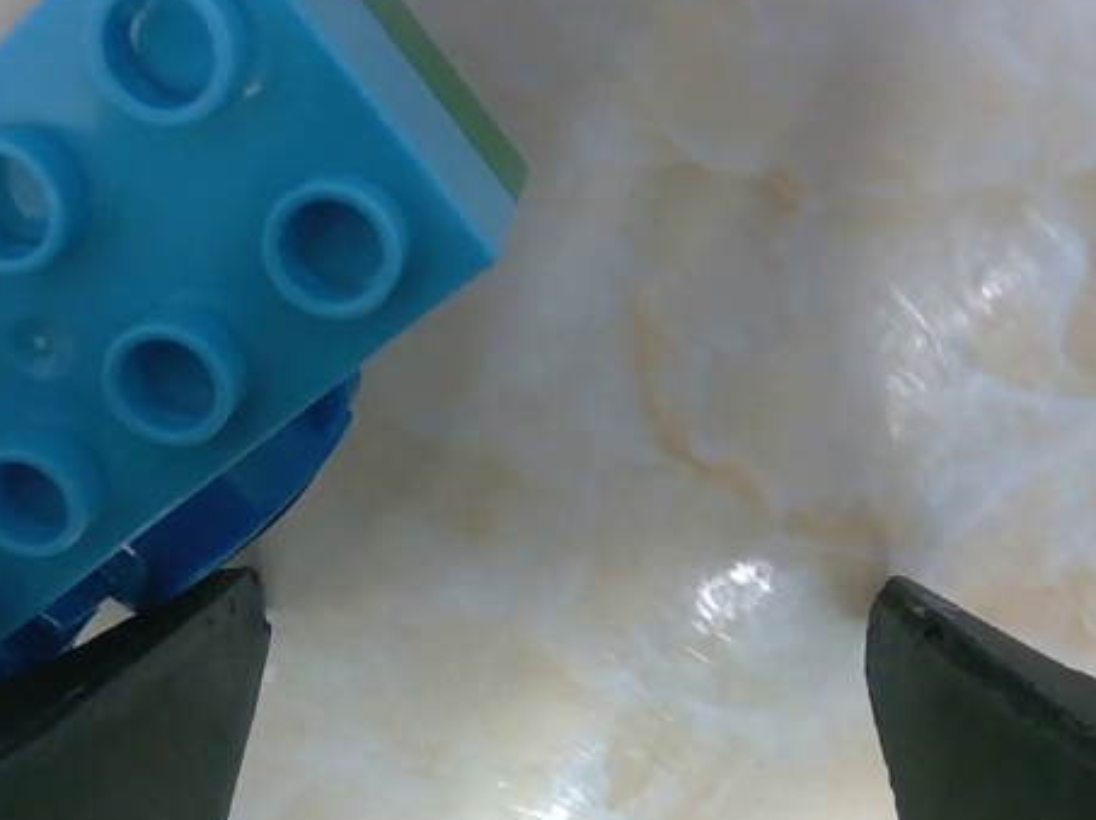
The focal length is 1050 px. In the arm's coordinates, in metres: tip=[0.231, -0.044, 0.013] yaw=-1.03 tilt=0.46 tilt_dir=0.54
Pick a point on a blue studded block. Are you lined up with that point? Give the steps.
Blue studded block: pixel (68, 325)
Going straight down, the gripper lands at: (554, 594)
Error right in the picture: about -0.042 m
Error up in the picture: about 0.053 m
Picture right, in the arm's axes = (cos(yaw), sin(yaw)) = (cos(-1.03), sin(-1.03)) = (0.515, -0.857)
Picture up, in the arm's axes = (-sin(yaw), cos(yaw)) = (0.857, 0.515)
Move = error right * picture right + error up * picture up = -0.042 * (0.515, -0.857) + 0.053 * (0.857, 0.515) = (0.024, 0.063) m
Target = tip + move = (0.231, -0.044) + (0.024, 0.063) = (0.255, 0.019) m
Length of the move = sqrt(0.024^2 + 0.063^2) = 0.067 m
Lined up (within 0.02 m)? 0.067 >= 0.02, so no
